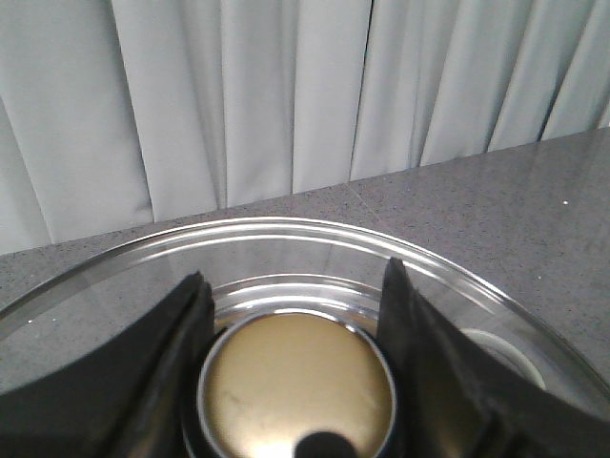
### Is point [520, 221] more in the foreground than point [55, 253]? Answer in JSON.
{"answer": false}

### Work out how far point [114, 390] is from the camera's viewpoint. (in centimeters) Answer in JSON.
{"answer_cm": 6.9}

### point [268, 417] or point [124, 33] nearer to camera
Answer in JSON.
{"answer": "point [268, 417]"}

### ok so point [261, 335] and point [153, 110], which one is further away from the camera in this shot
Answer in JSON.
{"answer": "point [153, 110]"}

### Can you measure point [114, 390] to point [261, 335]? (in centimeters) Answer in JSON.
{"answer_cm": 3.8}

